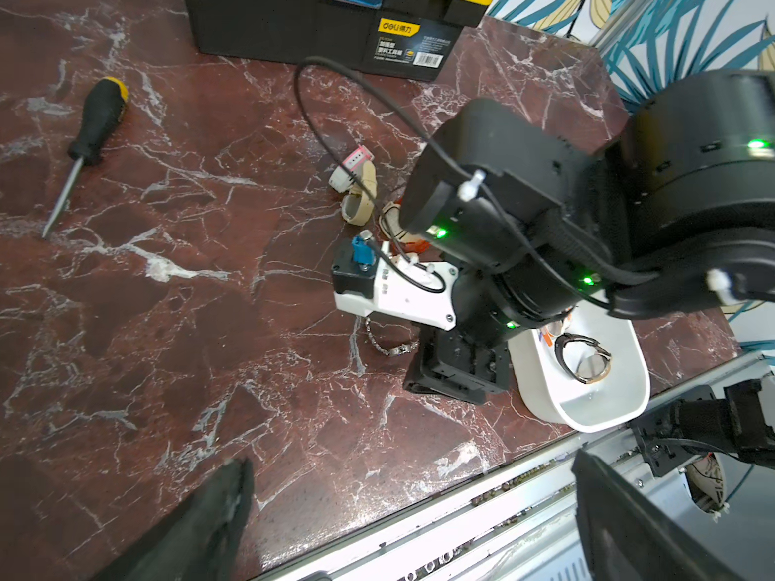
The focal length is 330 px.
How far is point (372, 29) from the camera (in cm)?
42.0
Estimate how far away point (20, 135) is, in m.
0.30
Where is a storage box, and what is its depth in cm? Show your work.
Location: (388, 30)
Edge pixels: (192, 32), (460, 32)
Apparent size = 460 - 192 = 268 px
Actual size ~ 32.4 cm
Depth = focal length * actual size / apparent size = 330 * 32.4 / 268 = 39.9 cm
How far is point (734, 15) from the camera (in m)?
0.62
